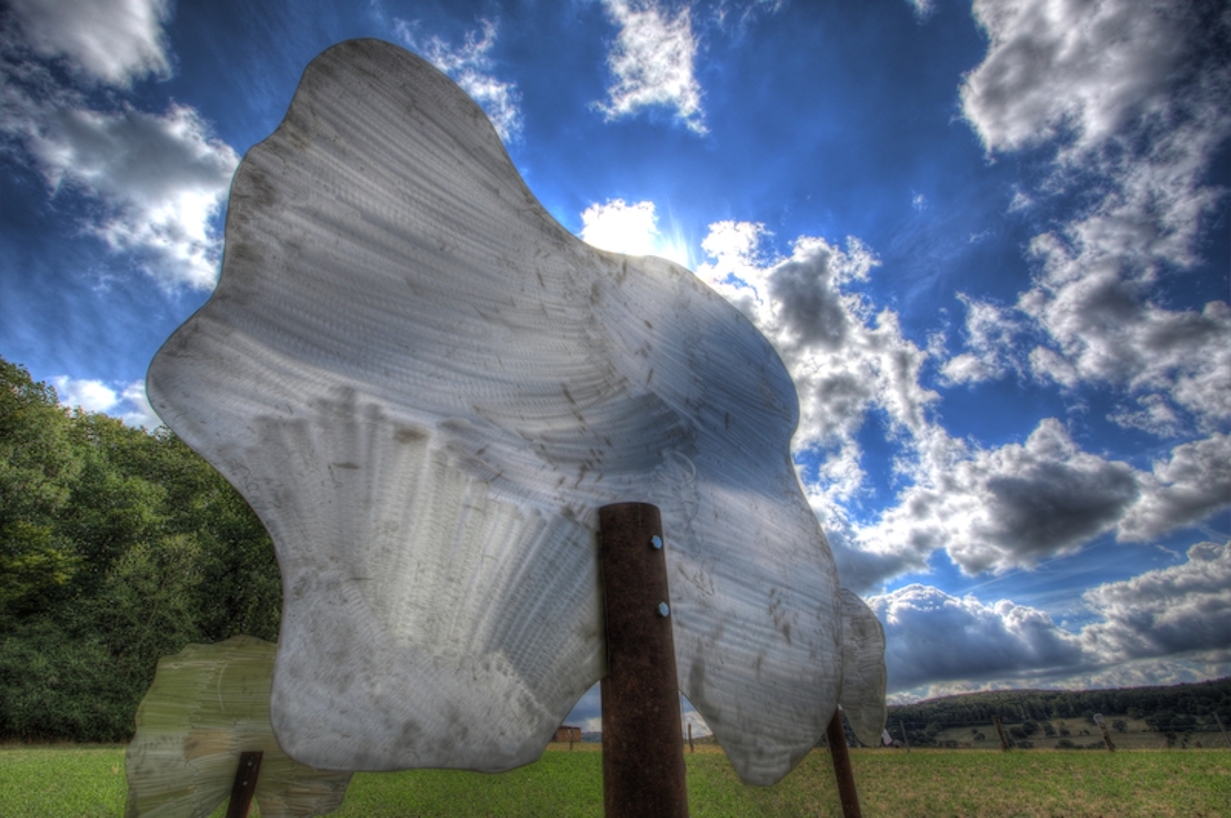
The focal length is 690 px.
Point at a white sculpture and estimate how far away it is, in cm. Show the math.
Position in the image: (488, 446)
Endpoints: (248, 157), (765, 778)
Apparent span = sqrt((765 - 248)^2 + (778 - 157)^2) = 808 px
True span: about 150.0 cm
Depth = focal length * true span / apparent span = 690 * 150.0 / 808 = 128.1 cm
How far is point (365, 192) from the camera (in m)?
1.31
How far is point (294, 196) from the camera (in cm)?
125.0
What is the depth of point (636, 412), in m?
1.49
